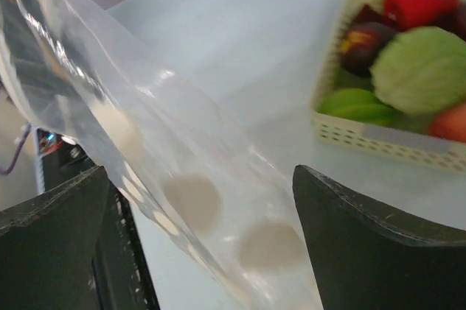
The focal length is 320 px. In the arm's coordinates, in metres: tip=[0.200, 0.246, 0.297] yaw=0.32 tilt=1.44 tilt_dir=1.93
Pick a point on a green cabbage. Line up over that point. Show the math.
Green cabbage: at (422, 70)
Spot straight below the gripper: (262, 267)
Error right in the picture: about 0.201 m
Error up in the picture: about 0.174 m
Picture right, in the arm's axes = (cos(yaw), sin(yaw)) = (cos(0.32), sin(0.32)) = (0.949, 0.315)
Picture up, in the arm's axes = (-sin(yaw), cos(yaw)) = (-0.315, 0.949)
Move = error right * picture right + error up * picture up = 0.201 * (0.949, 0.315) + 0.174 * (-0.315, 0.949) = (0.136, 0.228) m
New position = tip + move = (0.200, 0.246) + (0.136, 0.228) = (0.336, 0.474) m
Distance to move = sqrt(0.136^2 + 0.228^2) = 0.265 m
Lined up before the move (within 0.02 m)? 0.265 >= 0.02, so no
